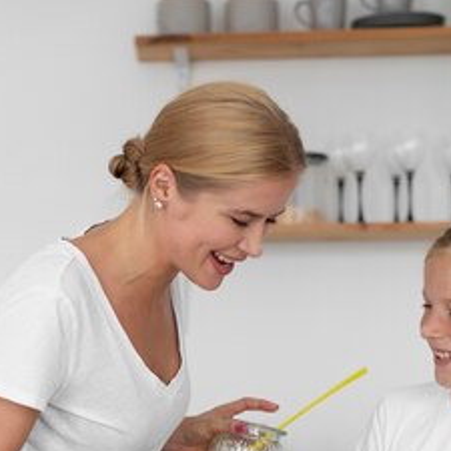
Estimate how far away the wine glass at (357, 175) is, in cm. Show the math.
Edges: (356, 139), (356, 223)
Actual size ≈ 18.9 cm
Apparent size = 223 − 139 = 84 px
Focal length ≈ 1490 px
Distance from the camera = focal length × actual size ÷ apparent size = 1490 × 18.9 ÷ 84 = 335.2 cm
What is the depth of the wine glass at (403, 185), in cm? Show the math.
Edges: (408, 137), (398, 222)
Actual size ≈ 19.1 cm
Apparent size = √((408 − 398)² + (222 − 137)²) = 86 px
Distance from the camera = focal length × actual size ÷ apparent size = 1490 × 19.1 ÷ 86 = 330.9 cm
